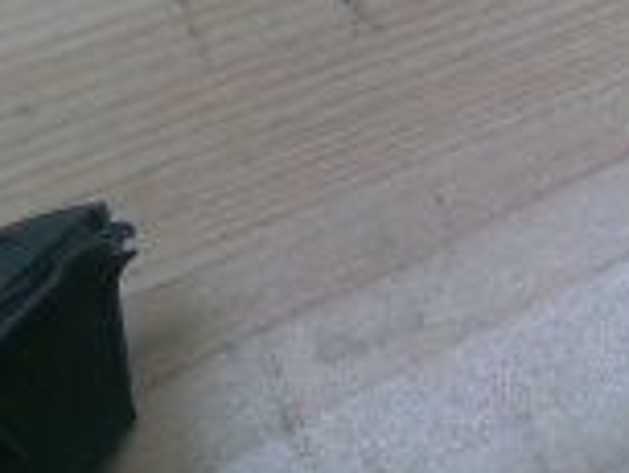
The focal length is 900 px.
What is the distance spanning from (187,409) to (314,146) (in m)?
0.04

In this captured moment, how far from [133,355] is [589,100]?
0.06 metres

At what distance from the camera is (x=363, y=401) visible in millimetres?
99

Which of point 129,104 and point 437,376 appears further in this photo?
point 129,104

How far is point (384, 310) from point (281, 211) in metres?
0.02

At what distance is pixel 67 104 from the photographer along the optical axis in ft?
0.40

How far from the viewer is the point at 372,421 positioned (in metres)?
0.10

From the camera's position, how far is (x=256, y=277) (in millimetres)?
107

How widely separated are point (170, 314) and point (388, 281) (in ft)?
0.08

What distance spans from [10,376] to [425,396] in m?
0.04

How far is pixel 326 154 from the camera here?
11.2 centimetres

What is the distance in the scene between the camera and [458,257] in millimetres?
104

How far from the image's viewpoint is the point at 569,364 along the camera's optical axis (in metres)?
0.10

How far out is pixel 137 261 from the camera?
110mm

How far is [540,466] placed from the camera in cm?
9.3

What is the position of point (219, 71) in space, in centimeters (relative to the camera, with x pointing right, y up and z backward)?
(-1.2, 2.2, -11.9)

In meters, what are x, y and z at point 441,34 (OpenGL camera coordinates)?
(0.017, 0.027, -0.117)

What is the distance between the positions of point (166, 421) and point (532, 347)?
41mm

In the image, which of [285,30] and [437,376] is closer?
[437,376]

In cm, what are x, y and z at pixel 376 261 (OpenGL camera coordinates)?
(0.8, -0.3, -10.5)
